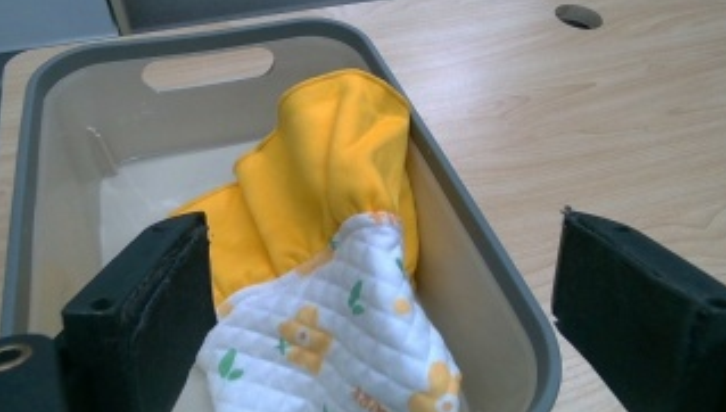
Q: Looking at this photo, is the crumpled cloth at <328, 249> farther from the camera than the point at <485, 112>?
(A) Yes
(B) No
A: (B) No
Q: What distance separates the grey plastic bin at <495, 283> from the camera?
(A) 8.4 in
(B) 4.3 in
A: (A) 8.4 in
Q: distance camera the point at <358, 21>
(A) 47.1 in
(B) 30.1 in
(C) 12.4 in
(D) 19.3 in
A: (D) 19.3 in
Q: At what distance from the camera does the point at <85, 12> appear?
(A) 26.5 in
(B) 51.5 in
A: (B) 51.5 in
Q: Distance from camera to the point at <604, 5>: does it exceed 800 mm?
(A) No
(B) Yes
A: (A) No
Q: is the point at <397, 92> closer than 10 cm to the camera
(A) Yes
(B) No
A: (B) No
